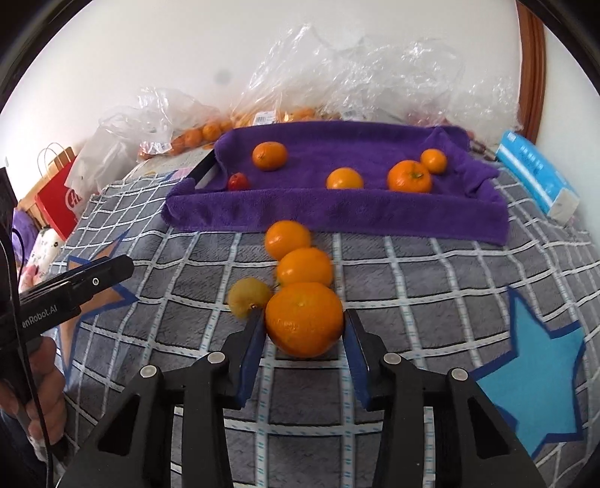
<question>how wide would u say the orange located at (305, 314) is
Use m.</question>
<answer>Best guess: 0.037 m.</answer>
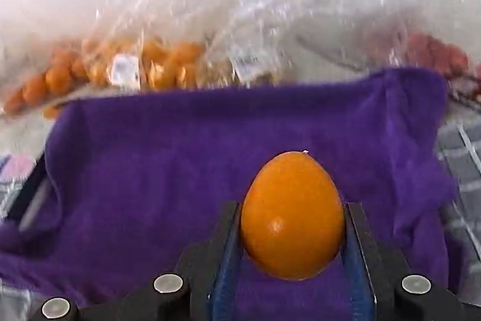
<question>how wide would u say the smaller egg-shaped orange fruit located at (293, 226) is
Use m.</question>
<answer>Best guess: 0.032 m.</answer>
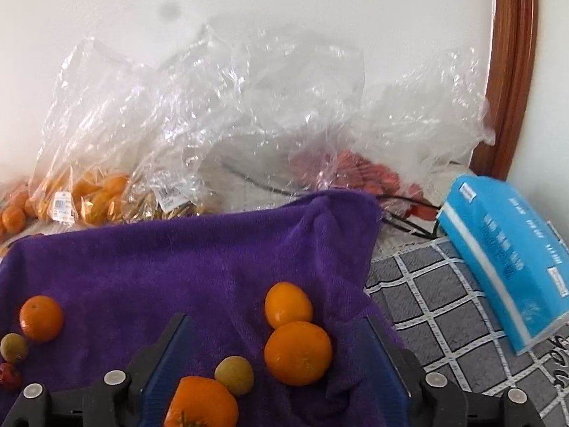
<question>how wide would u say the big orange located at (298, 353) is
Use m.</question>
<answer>Best guess: 0.040 m.</answer>
